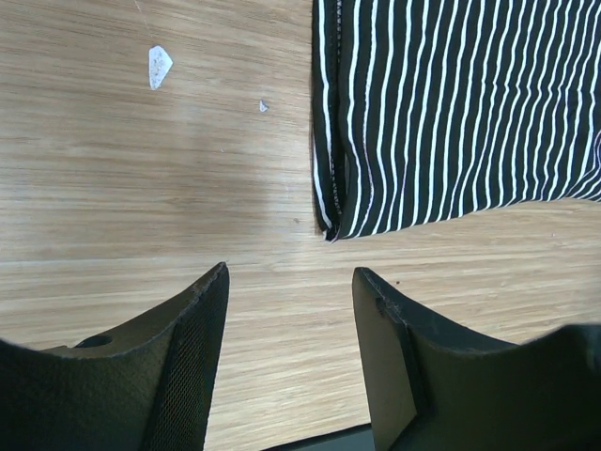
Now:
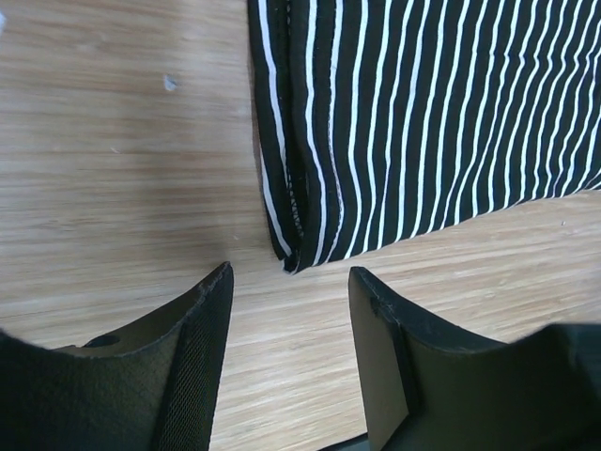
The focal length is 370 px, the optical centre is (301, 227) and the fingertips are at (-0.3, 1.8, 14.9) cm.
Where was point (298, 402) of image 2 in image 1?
[331, 376]
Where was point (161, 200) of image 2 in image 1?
[247, 189]
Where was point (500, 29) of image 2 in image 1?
[488, 65]
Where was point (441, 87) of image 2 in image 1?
[446, 105]
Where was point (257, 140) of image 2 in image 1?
[312, 136]
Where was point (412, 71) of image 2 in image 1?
[424, 92]
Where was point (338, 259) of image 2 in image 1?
[367, 233]
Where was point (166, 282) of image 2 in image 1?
[243, 253]
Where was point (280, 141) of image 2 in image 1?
[327, 137]
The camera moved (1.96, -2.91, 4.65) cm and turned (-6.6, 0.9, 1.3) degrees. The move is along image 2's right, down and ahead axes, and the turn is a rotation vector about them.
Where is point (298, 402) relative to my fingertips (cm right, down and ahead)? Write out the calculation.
Match in image 1: (331, 376)
Lens distortion: small
Corrected for the turn = (331, 376) rotated by (6.6, -0.9, -1.3) degrees = (327, 328)
Parallax in y = 328 - 402 = -74 px
Pixels from centre = 328 - 227 = 101 px
Depth = (focal length × move down - pixels from centre × move ahead) / parallax = (370 × (-2.91) - 101 × 4.65) / (-74) = (-1076.7 - 469.65) / (-74) = -1546.35 / (-74) = 20.9 cm
Right of the camera = (x - centre x) × depth / focal length = (298 - 301) × 20.9 / 370 = -0.2 cm
Down from the camera = (y - centre y) × depth / focal length = (402 - 227) × 20.9 / 370 = 9.9 cm
From the fingertips = (right, down, depth) - fingertips = (-0.2, 9.9, 20.9) - (-0.3, 1.8, 14.9) = (0.1, 8.1, 6.0) cm
Between the fingers? no
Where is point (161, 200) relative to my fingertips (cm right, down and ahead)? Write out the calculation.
Match in image 1: (247, 189)
Lens distortion: small
Corrected for the turn = (247, 189) rotated by (6.6, -0.9, -1.3) degrees = (239, 146)
Parallax in x = 239 - 161 = 78 px
Pixels from centre = 239 - 301 = -62 px
Depth = (focal length × move right - pixels from centre × move ahead) / parallax = (370 × 1.96 - (-62) × 4.65) / 78 = (725.2 - (-288.3)) / 78 = 1013.5 / 78 = 13.0 cm
Right of the camera = (x - centre x) × depth / focal length = (161 - 301) × 13.0 / 370 = -4.9 cm
Down from the camera = (y - centre y) × depth / focal length = (200 - 227) × 13.0 / 370 = -0.9 cm
From the fingertips = (right, down, depth) - fingertips = (-4.9, -0.9, 13.0) - (-0.3, 1.8, 14.9) = (-4.6, -2.7, -1.9) cm
Between the fingers? no
